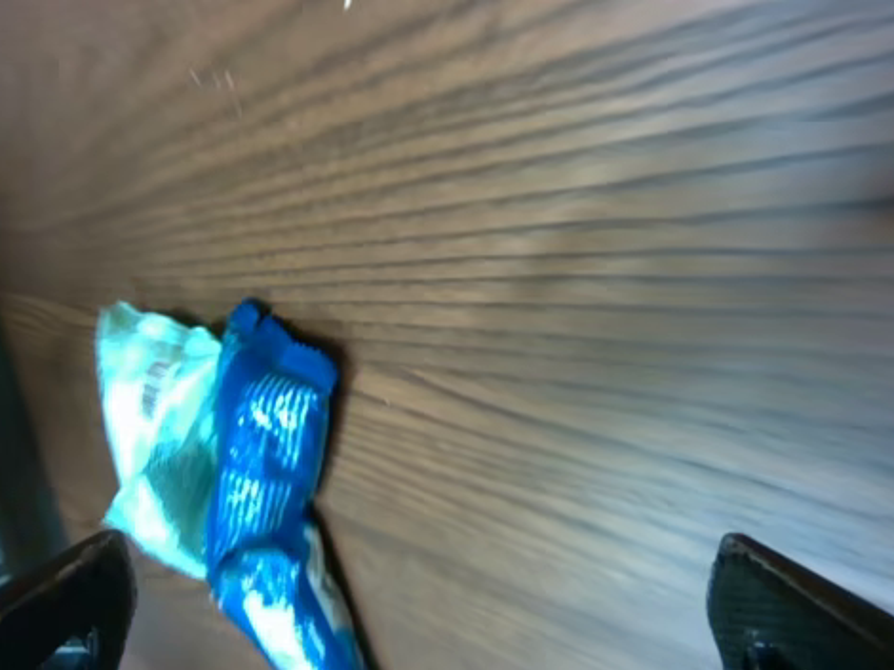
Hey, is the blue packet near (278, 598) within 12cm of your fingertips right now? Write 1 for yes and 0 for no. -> 0
